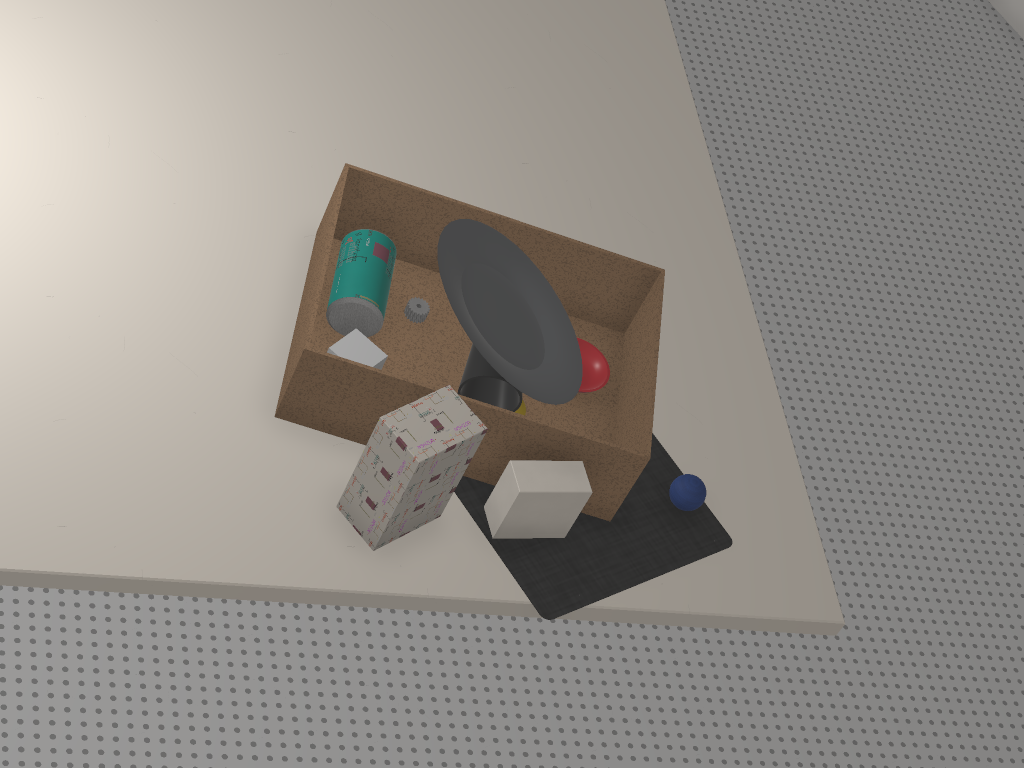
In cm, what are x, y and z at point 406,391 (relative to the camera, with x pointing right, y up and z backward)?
(-11.4, -0.8, -255.0)

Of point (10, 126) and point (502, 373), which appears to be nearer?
point (502, 373)

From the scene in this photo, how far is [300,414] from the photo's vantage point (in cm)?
259.5

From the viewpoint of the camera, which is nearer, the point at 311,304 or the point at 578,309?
the point at 311,304

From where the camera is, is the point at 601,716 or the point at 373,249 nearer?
the point at 373,249

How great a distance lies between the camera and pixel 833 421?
3.97 metres

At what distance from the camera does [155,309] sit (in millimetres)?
2642

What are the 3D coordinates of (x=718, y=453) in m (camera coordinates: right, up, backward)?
(0.246, -0.083, -2.804)

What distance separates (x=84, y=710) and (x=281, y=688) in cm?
28.0

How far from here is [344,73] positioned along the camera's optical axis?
9.853ft

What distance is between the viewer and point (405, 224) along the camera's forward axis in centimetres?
277.6

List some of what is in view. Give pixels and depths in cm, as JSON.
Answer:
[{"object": "gear", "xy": [416, 310], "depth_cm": 275.4}, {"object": "plate", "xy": [510, 311], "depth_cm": 268.6}]

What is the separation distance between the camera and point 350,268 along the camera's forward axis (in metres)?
2.70

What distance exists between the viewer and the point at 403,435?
7.983ft

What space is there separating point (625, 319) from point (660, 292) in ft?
0.33

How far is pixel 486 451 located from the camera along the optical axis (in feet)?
8.56

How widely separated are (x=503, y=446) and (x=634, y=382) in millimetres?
224

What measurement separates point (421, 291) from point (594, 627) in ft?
2.89
